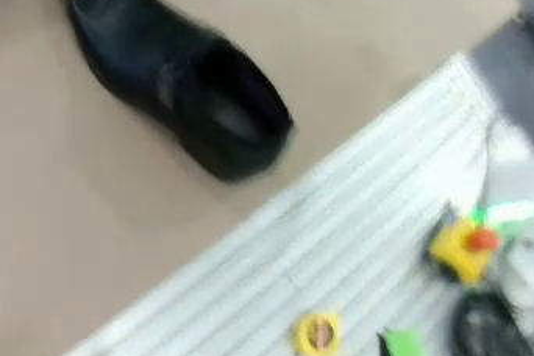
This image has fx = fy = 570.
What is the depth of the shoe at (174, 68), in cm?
51.6
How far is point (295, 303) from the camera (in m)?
0.707
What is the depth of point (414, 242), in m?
0.795
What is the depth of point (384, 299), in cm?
75.7
